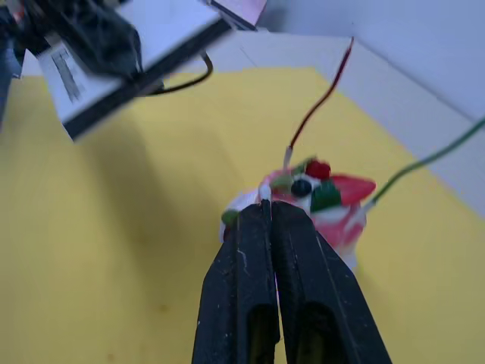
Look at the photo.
Q: Looking at this photo, what's the depth of the spot at (74, 167), in cm?
A: About 26.1 cm.
Q: Looking at this photo, what's the depth of the cake @ (317, 198), in cm?
A: About 19.3 cm.
Q: Looking at this photo, what's the depth of the spot at (46, 78), in cm?
A: About 13.8 cm.
Q: Looking at this photo, what's the depth of the spot at (43, 69), in cm?
A: About 14.3 cm.
Q: Looking at this photo, what's the depth of the spot at (19, 174), in cm?
A: About 24.3 cm.
